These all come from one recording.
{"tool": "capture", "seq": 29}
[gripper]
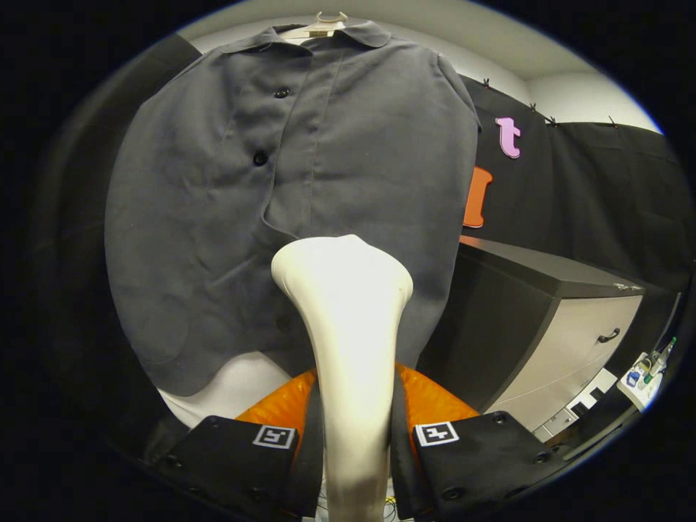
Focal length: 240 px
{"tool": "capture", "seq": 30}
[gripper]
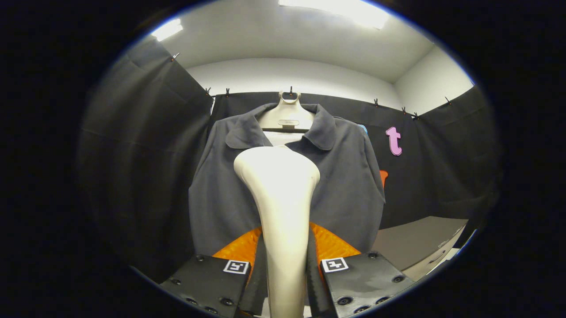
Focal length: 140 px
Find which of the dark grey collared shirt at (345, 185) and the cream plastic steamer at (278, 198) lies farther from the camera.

dark grey collared shirt

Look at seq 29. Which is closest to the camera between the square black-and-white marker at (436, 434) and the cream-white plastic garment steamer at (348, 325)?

square black-and-white marker

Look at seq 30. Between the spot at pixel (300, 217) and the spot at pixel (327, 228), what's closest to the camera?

spot at pixel (300, 217)

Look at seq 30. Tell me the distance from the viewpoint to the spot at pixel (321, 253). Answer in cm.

8.1

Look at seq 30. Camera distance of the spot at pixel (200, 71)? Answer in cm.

192.2

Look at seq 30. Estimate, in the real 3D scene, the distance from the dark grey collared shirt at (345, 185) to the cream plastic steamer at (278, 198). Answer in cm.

22.4

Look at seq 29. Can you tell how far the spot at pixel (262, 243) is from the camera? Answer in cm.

21.4

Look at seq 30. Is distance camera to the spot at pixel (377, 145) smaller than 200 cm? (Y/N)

Y.

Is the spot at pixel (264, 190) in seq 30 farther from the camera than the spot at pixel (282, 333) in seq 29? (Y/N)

N.

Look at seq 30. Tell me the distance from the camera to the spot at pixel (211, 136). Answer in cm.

32.4

